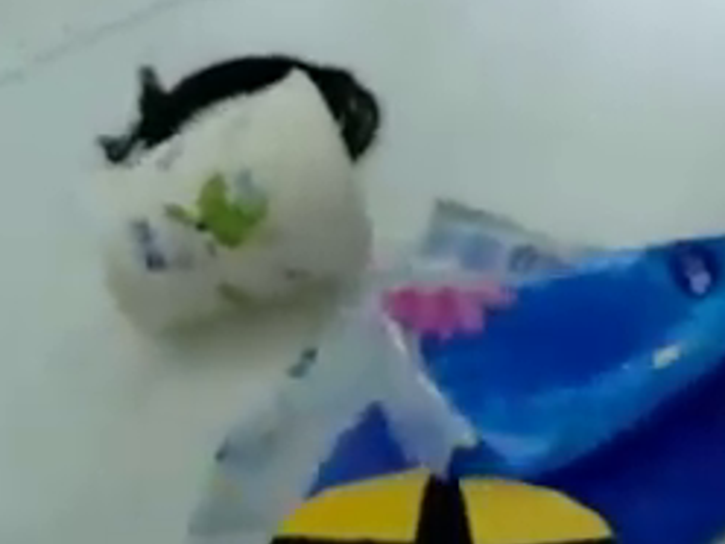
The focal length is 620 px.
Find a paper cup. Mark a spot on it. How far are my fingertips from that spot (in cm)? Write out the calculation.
Where the fingertips would meet: at (425, 451), depth ≈ 12.4 cm
Paper cup: at (241, 214), depth ≈ 17.3 cm
Ahead = object depth − fingertip depth = 17.3 − 12.4 = 4.9 cm
Right of the fingertips ≈ -5.4 cm
Down from the fingertips ≈ -5.0 cm
Total distance = √(ahead² + right² + down²) = √(4.9² + (-5.4)² + (-5.0)²) = 8.8 cm
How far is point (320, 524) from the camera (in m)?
0.086
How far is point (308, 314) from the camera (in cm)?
21.1
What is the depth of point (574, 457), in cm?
13.4
